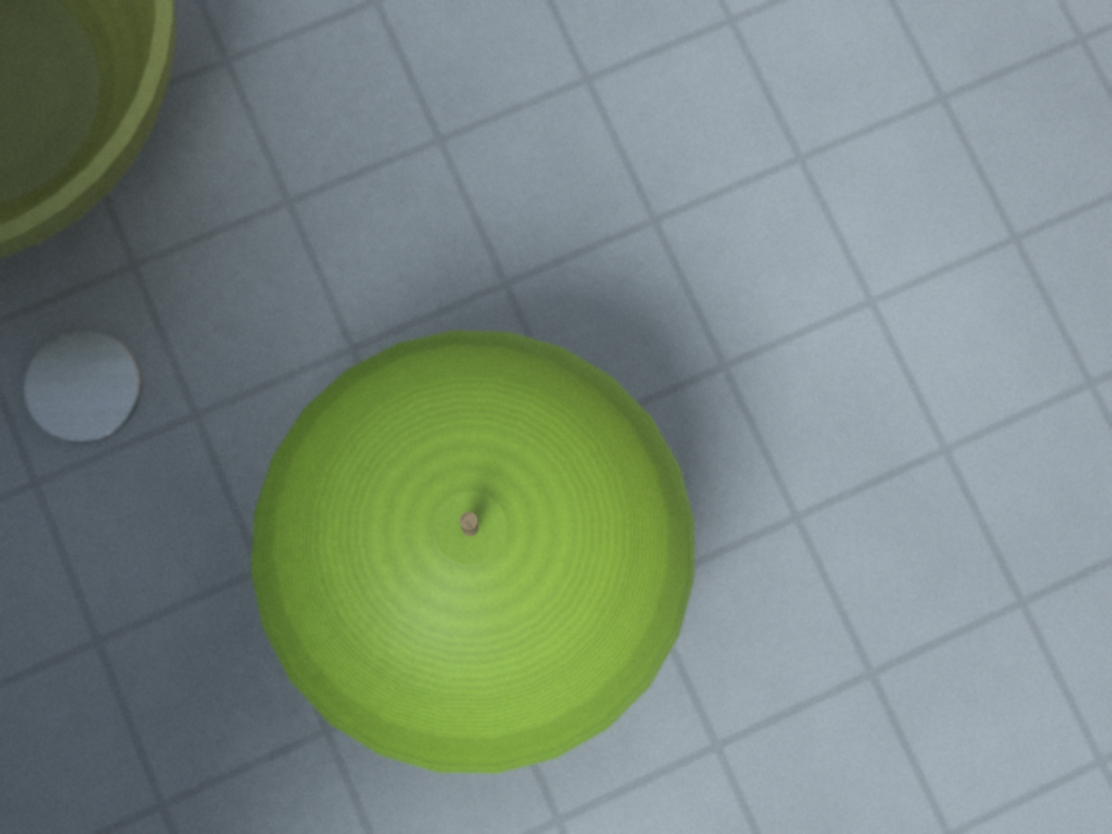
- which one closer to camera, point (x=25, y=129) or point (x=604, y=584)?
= point (x=604, y=584)
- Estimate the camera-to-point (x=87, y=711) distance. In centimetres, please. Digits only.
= 27.2
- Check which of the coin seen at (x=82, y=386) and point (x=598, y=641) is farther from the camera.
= coin seen at (x=82, y=386)
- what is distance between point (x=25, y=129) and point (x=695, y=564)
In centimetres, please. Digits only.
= 16.0
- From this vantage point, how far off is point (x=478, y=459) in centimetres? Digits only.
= 21.5
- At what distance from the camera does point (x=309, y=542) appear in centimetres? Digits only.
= 21.7
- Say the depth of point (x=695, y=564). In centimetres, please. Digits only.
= 28.1
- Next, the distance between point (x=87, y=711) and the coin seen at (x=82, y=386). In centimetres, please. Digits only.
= 6.3
